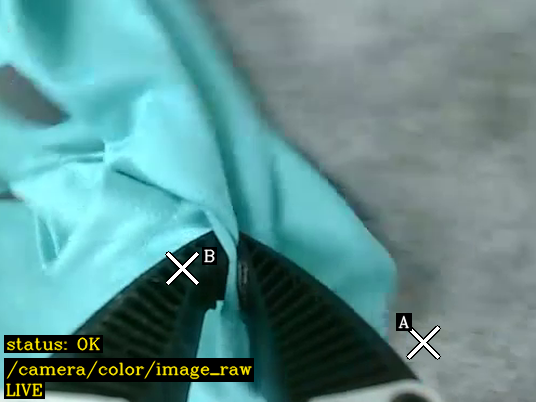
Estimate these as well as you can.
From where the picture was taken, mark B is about 4.6 inches away.
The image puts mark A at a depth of 7.6 inches.
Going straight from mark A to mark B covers 4.6 inches.
